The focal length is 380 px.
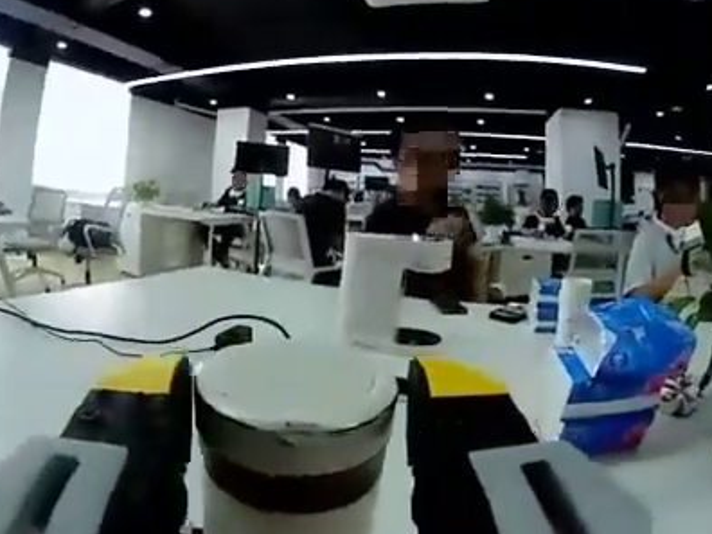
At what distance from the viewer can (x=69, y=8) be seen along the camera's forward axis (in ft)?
8.204

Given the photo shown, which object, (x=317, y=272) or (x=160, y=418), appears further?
(x=317, y=272)

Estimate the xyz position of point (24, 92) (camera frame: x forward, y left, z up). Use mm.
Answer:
(3063, 4219, 2048)

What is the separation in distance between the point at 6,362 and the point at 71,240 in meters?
2.651

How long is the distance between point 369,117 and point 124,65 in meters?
3.956

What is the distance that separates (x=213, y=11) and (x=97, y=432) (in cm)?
430.4

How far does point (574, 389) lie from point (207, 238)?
4277mm

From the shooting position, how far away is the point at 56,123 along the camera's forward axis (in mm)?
3677

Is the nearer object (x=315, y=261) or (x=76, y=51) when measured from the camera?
(x=315, y=261)

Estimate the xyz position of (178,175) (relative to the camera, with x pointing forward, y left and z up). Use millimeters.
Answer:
(5622, 2905, 1456)

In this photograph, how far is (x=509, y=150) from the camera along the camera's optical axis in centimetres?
570.8

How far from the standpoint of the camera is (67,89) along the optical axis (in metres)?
3.709

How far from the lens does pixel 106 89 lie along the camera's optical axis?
14.330 feet

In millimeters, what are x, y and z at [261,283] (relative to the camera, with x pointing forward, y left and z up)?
(1180, 296, -55)

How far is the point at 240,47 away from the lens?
159.74 inches

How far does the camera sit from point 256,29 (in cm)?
358.0

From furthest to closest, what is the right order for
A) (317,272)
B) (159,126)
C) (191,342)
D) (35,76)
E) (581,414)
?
(159,126), (35,76), (317,272), (191,342), (581,414)

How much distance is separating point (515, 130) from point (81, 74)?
6.848m

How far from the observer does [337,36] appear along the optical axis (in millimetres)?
3751

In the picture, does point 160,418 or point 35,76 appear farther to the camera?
point 35,76

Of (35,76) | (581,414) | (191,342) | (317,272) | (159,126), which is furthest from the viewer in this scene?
(159,126)

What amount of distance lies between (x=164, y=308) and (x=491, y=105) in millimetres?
5831

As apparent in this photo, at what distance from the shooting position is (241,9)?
311.7 centimetres
